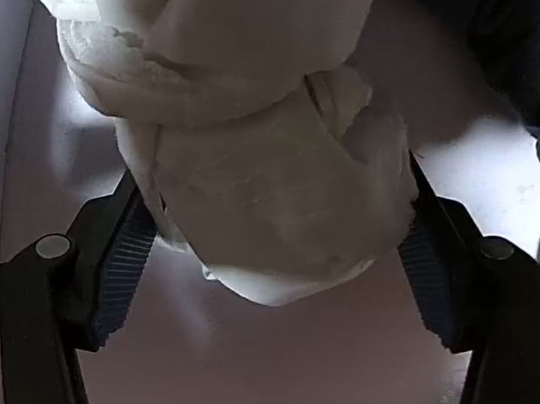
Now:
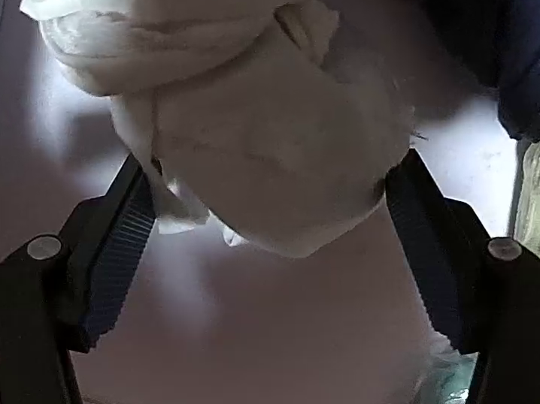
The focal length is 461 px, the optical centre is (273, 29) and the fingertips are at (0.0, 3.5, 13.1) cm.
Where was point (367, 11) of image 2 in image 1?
[409, 46]
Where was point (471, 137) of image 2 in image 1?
[506, 170]
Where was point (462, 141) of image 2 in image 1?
[494, 173]
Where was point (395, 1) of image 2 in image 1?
[441, 36]
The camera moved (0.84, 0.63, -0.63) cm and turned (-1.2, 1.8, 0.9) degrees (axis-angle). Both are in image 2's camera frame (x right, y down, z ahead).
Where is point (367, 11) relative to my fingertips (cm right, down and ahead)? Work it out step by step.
Match in image 1: (409, 46)
Lens distortion: too large to triangulate
Estimated depth ~ 15.3 cm
Right of the camera = (x - centre x) * depth / focal length = (367 - 273) * 15.3 / 461 = 3.1 cm
Down from the camera = (y - centre y) * depth / focal length = (11 - 29) * 15.3 / 461 = -0.6 cm
Offset = (right, down, depth) - fingertips = (3.1, -0.6, 15.3) - (0.0, 3.5, 13.1) = (3.1, -4.1, 2.2) cm
Between the fingers? no
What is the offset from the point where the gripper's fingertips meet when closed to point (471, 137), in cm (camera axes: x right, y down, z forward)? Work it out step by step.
Match in image 1: (506, 170)
Lens distortion: too large to triangulate
Estimated depth ~ 16.3 cm
Right of the camera ~ 7.7 cm
Down from the camera ~ 4.2 cm
Offset = (right, down, depth) - fingertips = (7.7, 4.2, 16.3) - (0.0, 3.5, 13.1) = (7.7, 0.7, 3.2) cm
Between the fingers? no
